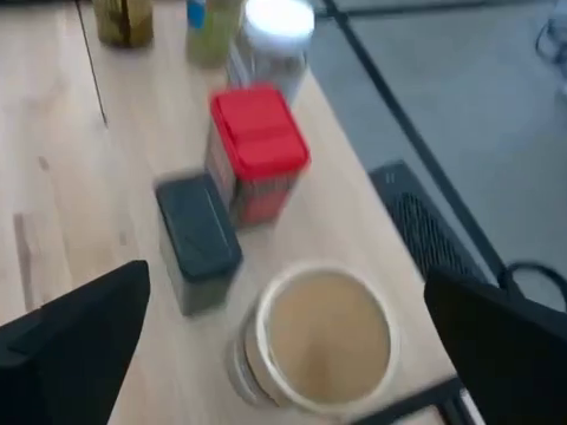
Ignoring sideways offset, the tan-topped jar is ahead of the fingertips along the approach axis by 0.03 m.
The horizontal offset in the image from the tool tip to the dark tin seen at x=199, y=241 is 0.04 m to the left.
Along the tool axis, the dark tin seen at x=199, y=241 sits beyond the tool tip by 0.07 m.
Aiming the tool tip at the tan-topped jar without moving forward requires 0.02 m to the right and 0.04 m down.
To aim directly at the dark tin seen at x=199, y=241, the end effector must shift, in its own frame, down.
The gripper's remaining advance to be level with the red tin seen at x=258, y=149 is 0.12 m.
